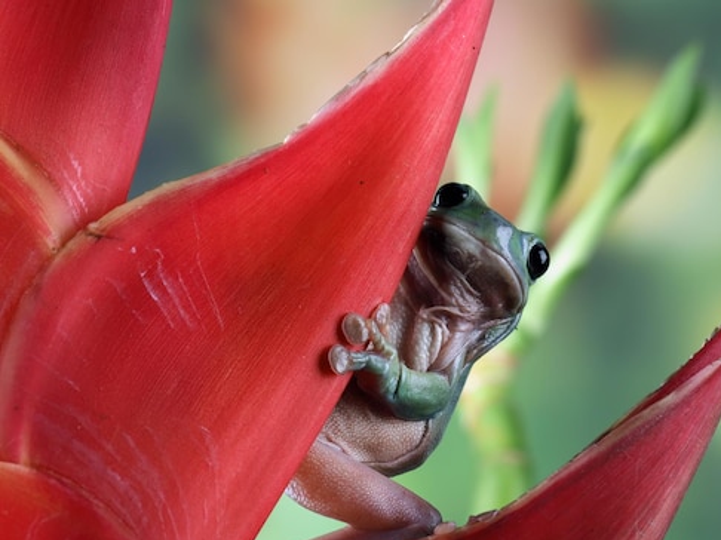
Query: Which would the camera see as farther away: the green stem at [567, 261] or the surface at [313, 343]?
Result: the green stem at [567, 261]
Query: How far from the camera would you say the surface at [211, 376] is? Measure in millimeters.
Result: around 117 mm
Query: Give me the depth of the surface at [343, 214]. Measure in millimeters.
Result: around 120 mm
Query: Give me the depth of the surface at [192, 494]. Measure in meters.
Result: around 0.118 m
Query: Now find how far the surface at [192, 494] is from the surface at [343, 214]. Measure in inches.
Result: around 0.9 in
